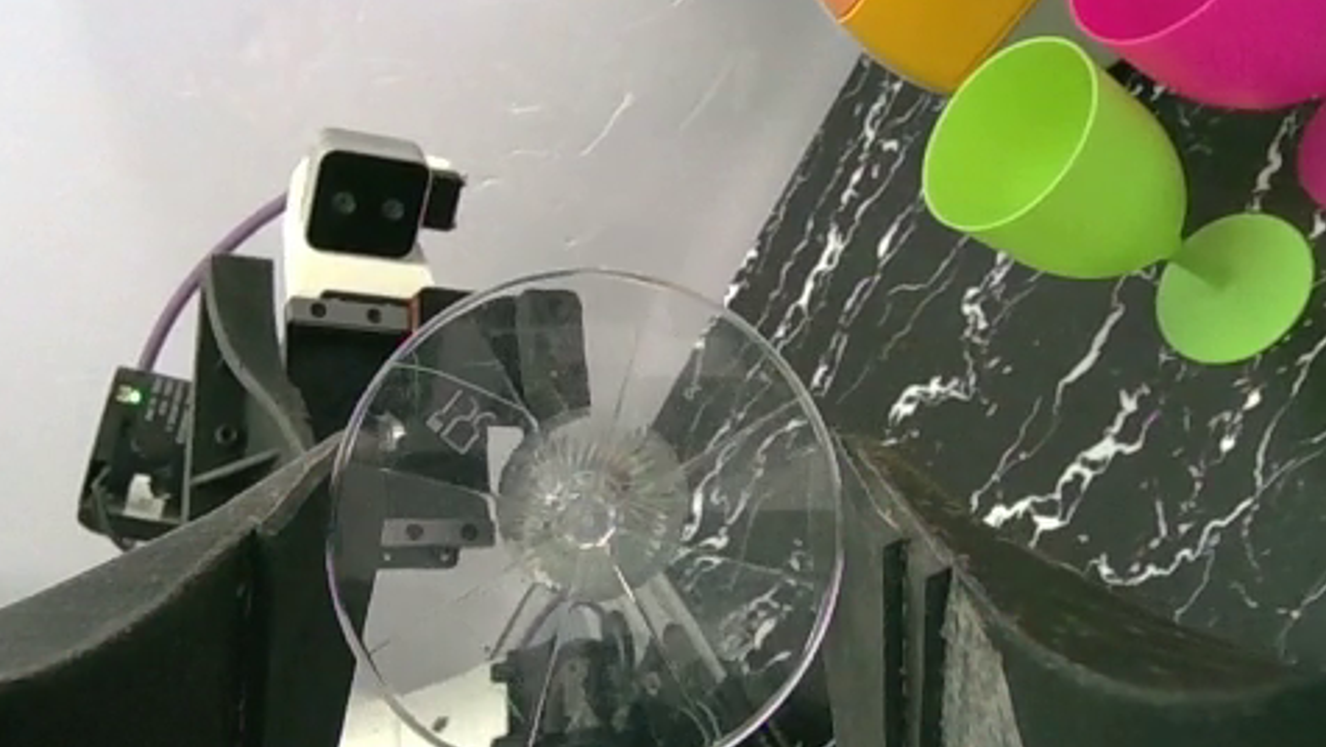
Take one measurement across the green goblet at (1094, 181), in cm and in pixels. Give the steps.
Physical size ≈ 18.5 cm
Opposite edges: (947, 101), (1307, 297)
Apparent size = √((1307 − 947)² + (297 − 101)²) = 410 px
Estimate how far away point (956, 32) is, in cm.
54.9
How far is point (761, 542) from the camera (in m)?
0.131
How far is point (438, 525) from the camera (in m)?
0.128
